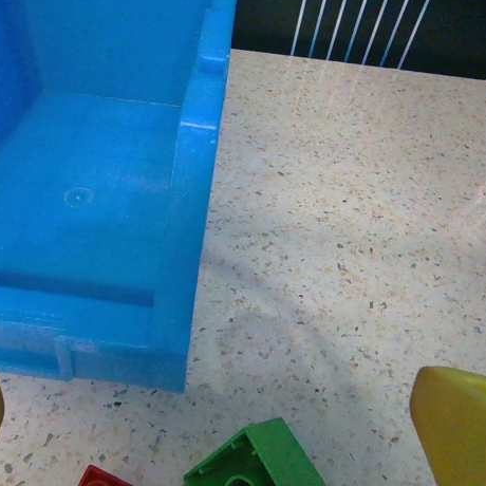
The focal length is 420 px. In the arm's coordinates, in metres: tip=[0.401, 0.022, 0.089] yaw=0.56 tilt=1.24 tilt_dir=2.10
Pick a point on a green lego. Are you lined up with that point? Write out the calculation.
Green lego: pixel (241, 456)
Going straight down, the gripper lands at: (187, 476)
Gap right in the image ≈ 0.018 m
Gap up in the image ≈ 0.004 m
Image right, in the arm's axes = (cos(yaw), sin(yaw)) = (cos(0.56), sin(0.56)) = (0.847, 0.531)
Image up, in the arm's axes = (-sin(yaw), cos(yaw)) = (-0.531, 0.847)
Move = gap right * image right + gap up * image up = 0.018 * (0.847, 0.531) + 0.004 * (-0.531, 0.847) = (0.013, 0.013) m
New position = tip + move = (0.401, 0.022) + (0.013, 0.013) = (0.414, 0.035) m
Length of the move = sqrt(0.013^2 + 0.013^2) = 0.018 m
Lined up (within 0.02 m)? 0.018 < 0.02, so yes
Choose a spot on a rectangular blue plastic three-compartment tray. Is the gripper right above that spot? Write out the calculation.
Rectangular blue plastic three-compartment tray: pixel (41, 113)
Going straight down, the gripper lands at: (187, 476)
Gap right in the image ≈ -0.109 m
Gap up in the image ≈ 0.230 m
Image right, in the arm's axes = (cos(yaw), sin(yaw)) = (cos(0.56), sin(0.56)) = (0.847, 0.531)
Image up, in the arm's axes = (-sin(yaw), cos(yaw)) = (-0.531, 0.847)
Move = gap right * image right + gap up * image up = -0.109 * (0.847, 0.531) + 0.230 * (-0.531, 0.847) = (-0.214, 0.137) m
New position = tip + move = (0.401, 0.022) + (-0.214, 0.137) = (0.187, 0.159) m
Length of the move = sqrt((-0.214)^2 + 0.137^2) = 0.254 m
Lined up (within 0.02 m)? 0.254 >= 0.02, so no
